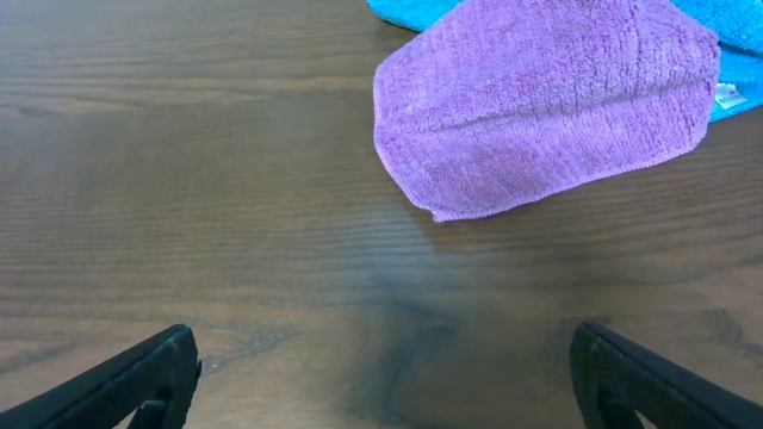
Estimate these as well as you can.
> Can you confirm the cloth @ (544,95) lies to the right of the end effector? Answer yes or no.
Yes
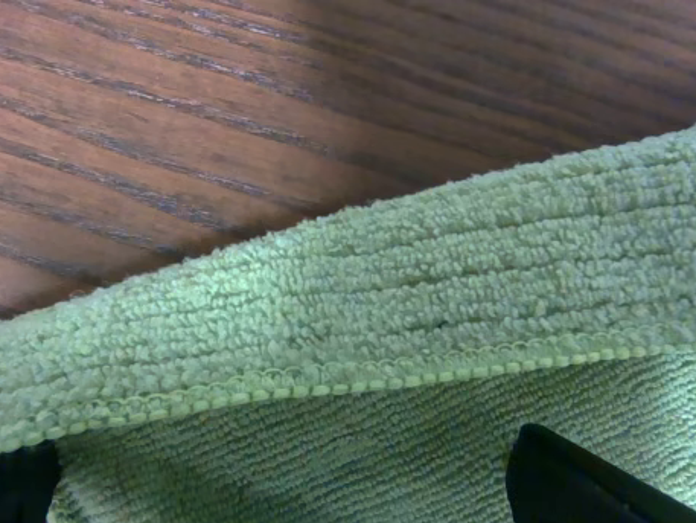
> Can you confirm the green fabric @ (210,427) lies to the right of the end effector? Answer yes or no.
No
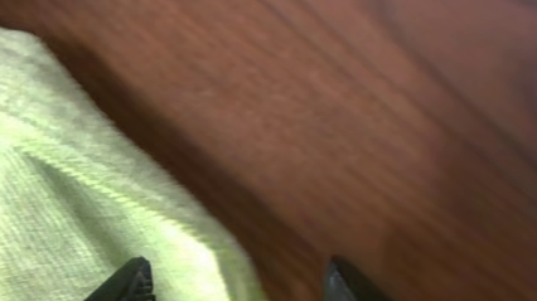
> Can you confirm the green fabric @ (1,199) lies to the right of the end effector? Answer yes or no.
No
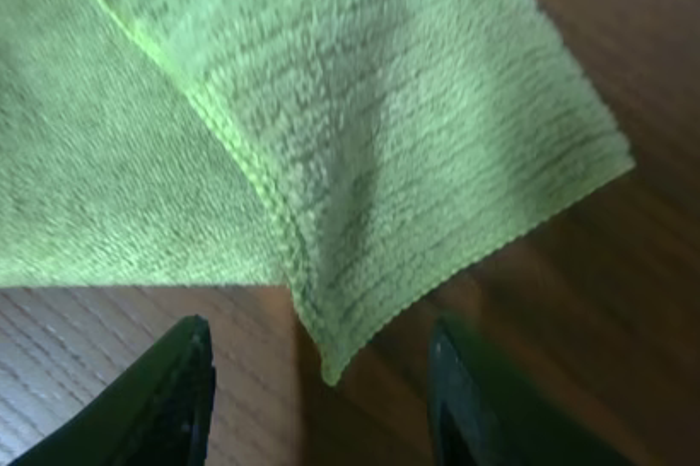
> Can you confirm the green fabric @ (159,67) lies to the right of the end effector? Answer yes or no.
No
